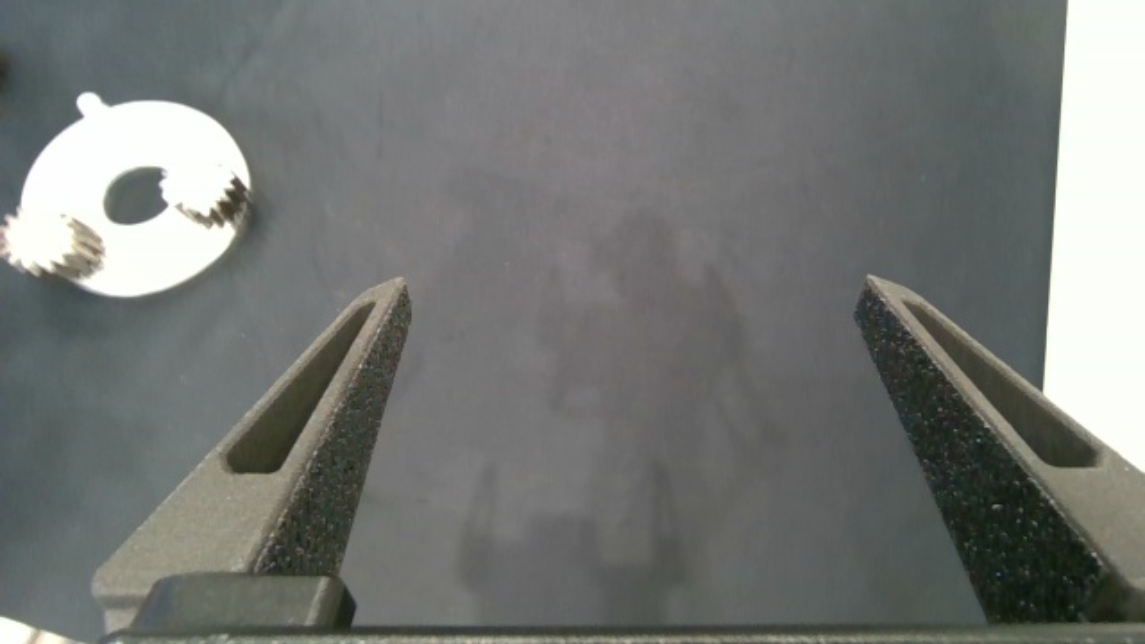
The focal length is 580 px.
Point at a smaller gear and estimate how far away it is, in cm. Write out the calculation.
Location: (49, 244)
Endpoints: (48, 272), (54, 217)
Size in the image = √((54 − 48)² + (272 − 217)²) = 55 px
Real size ≈ 3.4 cm
Depth = focal length × real size / size in the image = 580 × 3.4 / 55 = 35.9 cm
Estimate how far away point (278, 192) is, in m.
0.40
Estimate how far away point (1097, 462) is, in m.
0.08
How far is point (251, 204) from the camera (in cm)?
40.0
